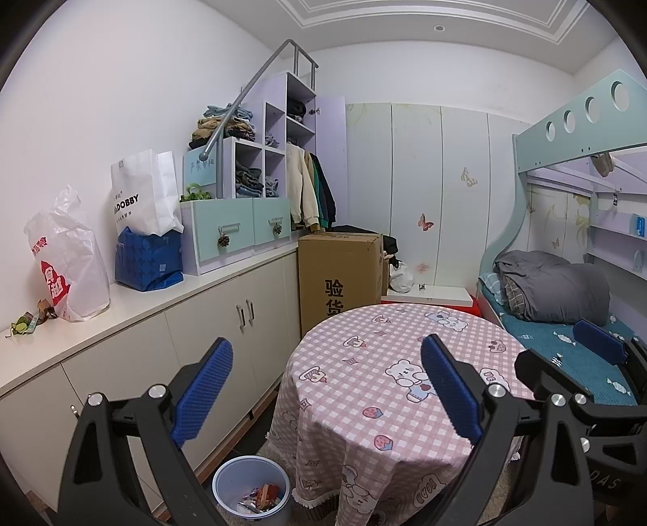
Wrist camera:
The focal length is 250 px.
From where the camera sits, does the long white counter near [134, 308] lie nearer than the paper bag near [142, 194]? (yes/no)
Yes
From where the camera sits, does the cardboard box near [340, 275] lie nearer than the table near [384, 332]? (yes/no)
No
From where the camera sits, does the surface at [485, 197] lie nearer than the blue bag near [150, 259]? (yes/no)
No
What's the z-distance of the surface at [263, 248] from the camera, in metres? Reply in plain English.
Looking through the camera, the surface at [263, 248] is about 1.307 m away.
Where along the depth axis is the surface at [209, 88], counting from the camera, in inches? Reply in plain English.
Along the camera's viewing axis, the surface at [209, 88] is 42.7 in out.
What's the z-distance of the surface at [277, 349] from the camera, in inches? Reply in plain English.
The surface at [277, 349] sits 51.8 in from the camera.
